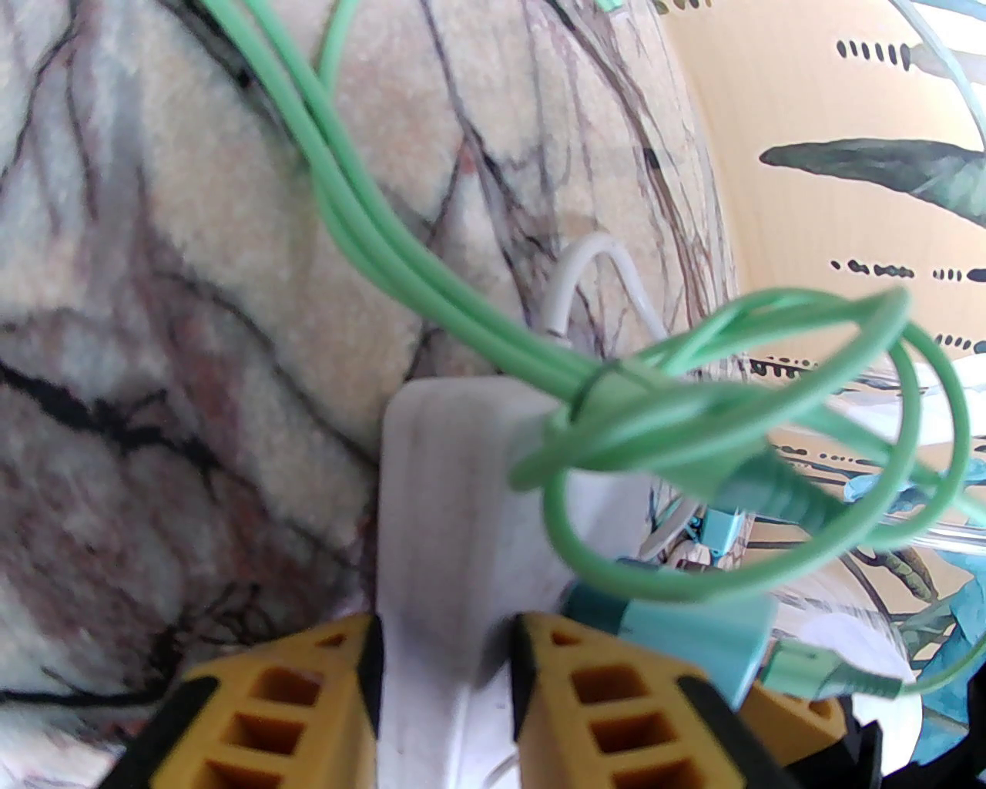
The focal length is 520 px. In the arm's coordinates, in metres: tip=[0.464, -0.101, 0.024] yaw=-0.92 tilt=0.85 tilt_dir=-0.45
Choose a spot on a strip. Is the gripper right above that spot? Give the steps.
Strip: pixel (455, 524)
Spot straight below the gripper: (422, 617)
Gap right in the picture ≈ 0.001 m
Gap up in the picture ≈ 0.022 m
Picture right, in the arm's axes = (cos(yaw), sin(yaw)) = (cos(-0.92), sin(-0.92)) = (0.606, -0.796)
Picture up, in the arm's axes = (-sin(yaw), cos(yaw)) = (0.796, 0.606)
Move = gap right × picture right + gap up × picture up = 0.001 × (0.606, -0.796) + 0.022 × (0.796, 0.606) = (0.018, 0.013) m
Target = tip + move = (0.464, -0.101) + (0.018, 0.013) = (0.482, -0.088) m
Distance to move = √(0.018² + 0.013²) = 0.022 m
Lined up (within 0.02 m)? 0.022 ≥ 0.02, so no
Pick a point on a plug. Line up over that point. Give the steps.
Plug: pixel (679, 631)
Spot straight below the gripper: (422, 617)
Gap right in the picture ≈ 0.027 m
Gap up in the picture ≈ -0.003 m
Picture right, in the arm's axes = (cos(yaw), sin(yaw)) = (cos(-0.92), sin(-0.92)) = (0.606, -0.796)
Picture up, in the arm's axes = (-sin(yaw), cos(yaw)) = (0.796, 0.606)
Move = gap right × picture right + gap up × picture up = 0.027 × (0.606, -0.796) + (-0.003) × (0.796, 0.606) = (0.014, -0.023) m
Target = tip + move = (0.464, -0.101) + (0.014, -0.023) = (0.478, -0.124) m
Distance to move = √(0.014² + (-0.023)²) = 0.027 m
Lined up before moving (within 0.02 m)? 0.027 ≥ 0.02, so no
